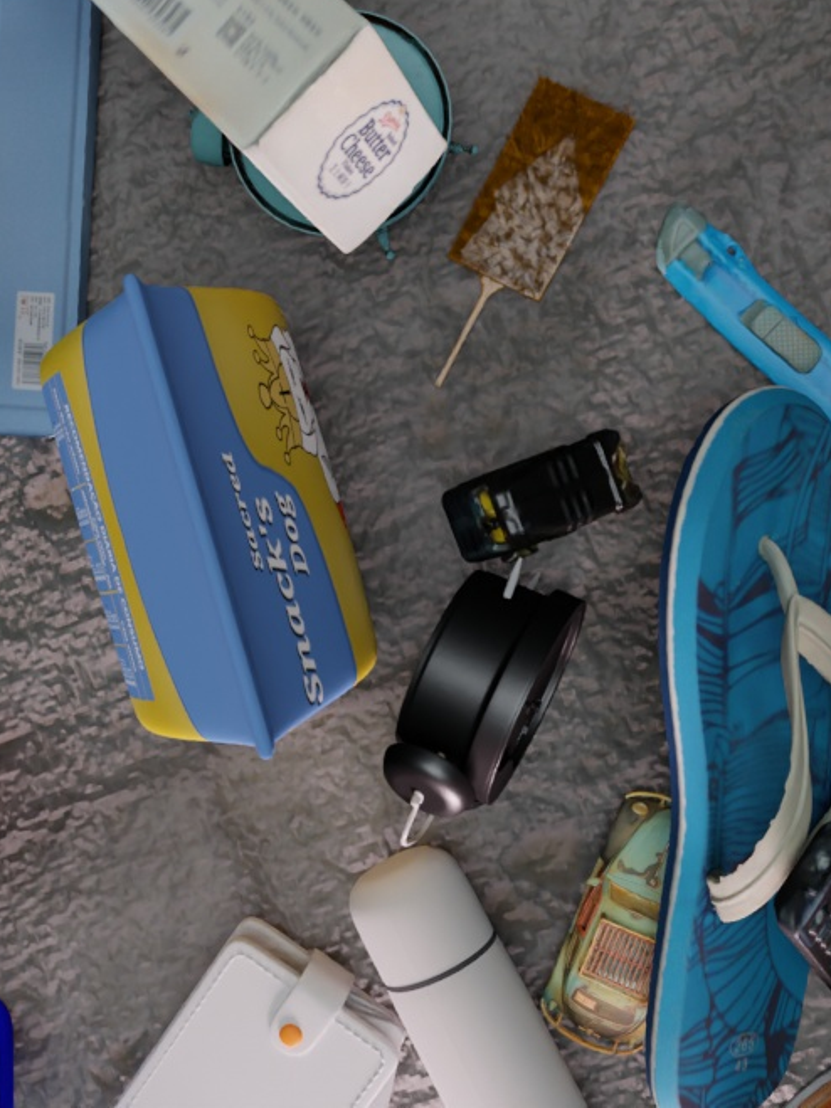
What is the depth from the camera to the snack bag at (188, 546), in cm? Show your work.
Edge pixels: (133, 277), (271, 757)
True size across the line of sight: about 18.3 cm
Apparent size = sqrt((271 - 133)^2 + (757 - 277)^2) = 499 px
Focal length: about 1540 px
Depth = focal length * true size / apparent size = 1540 * 18.3 / 499 = 56.5 cm
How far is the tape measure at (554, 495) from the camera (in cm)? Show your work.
Edge pixels: (451, 533), (629, 466)
True size across the line of sight: about 7.6 cm
Apparent size = sqrt((629 - 451)^2 + (533 - 466)^2) = 190 px
Depth = focal length * true size / apparent size = 1540 * 7.6 / 190 = 61.6 cm
